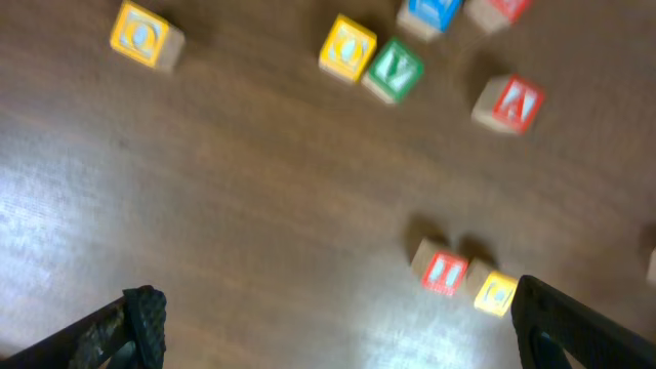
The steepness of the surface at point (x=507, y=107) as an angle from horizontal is 1°.
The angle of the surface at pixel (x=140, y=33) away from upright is 89°.
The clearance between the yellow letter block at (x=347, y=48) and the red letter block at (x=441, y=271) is 6 inches.
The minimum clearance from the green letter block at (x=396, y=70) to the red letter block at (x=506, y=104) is 2 inches.
